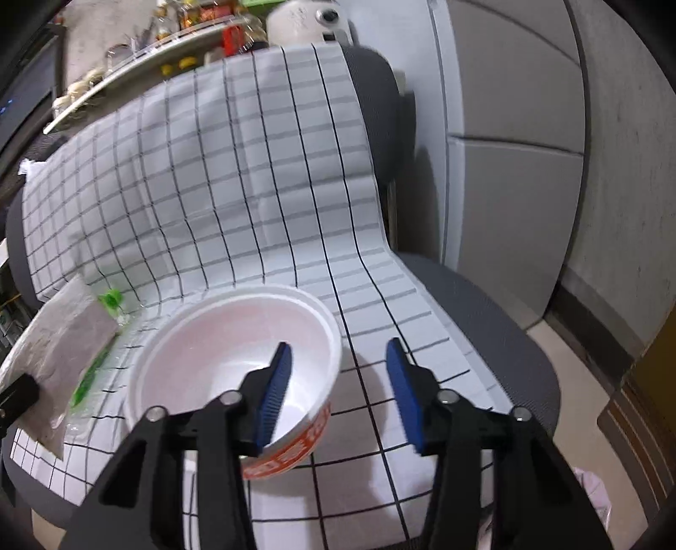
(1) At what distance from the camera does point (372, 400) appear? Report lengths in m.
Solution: 0.180
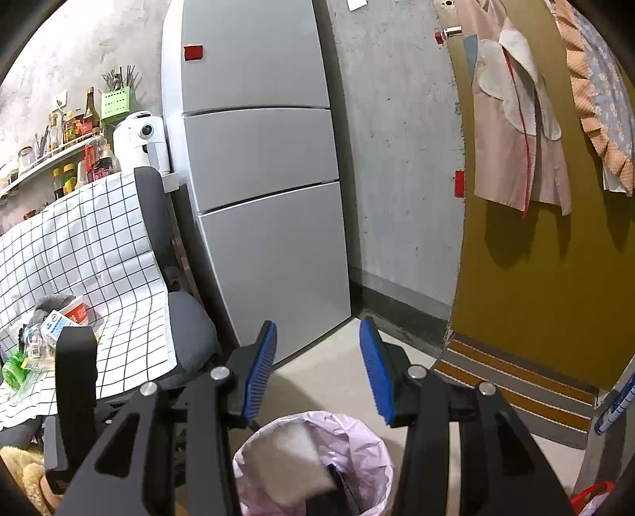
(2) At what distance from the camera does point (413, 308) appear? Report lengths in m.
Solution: 0.885
